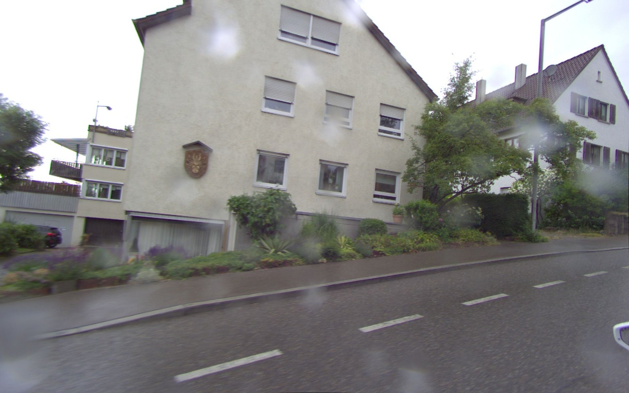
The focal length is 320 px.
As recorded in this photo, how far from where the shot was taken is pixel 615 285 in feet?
18.7

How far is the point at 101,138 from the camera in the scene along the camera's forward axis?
83.4 ft

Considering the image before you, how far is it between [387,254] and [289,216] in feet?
9.26

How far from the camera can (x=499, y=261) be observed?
760 cm

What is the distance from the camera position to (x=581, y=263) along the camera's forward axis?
7568 millimetres

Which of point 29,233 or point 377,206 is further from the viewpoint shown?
point 29,233

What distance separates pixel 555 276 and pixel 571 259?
2654 millimetres

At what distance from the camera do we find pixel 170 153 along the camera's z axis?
1064cm

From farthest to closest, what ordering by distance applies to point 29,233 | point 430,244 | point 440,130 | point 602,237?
point 29,233
point 602,237
point 440,130
point 430,244

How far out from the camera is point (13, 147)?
574 inches

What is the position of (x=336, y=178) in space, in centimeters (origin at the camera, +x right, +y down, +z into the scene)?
(79, -77, 1288)

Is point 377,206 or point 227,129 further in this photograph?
point 377,206

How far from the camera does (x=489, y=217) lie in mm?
12365

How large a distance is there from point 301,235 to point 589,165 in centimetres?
2150

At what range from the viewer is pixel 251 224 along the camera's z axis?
8140 mm

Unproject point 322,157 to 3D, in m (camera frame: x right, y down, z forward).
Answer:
(0.23, -1.55, 12.38)

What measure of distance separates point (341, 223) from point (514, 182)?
43.9 ft

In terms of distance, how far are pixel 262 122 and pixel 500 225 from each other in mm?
9455

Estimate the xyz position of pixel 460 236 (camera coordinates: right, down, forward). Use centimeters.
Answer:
(442, 112, 993)

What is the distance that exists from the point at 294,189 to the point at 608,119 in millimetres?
21981

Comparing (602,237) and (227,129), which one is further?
(602,237)

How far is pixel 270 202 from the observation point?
792cm

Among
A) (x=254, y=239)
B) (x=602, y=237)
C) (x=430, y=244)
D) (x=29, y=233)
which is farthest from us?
(x=29, y=233)
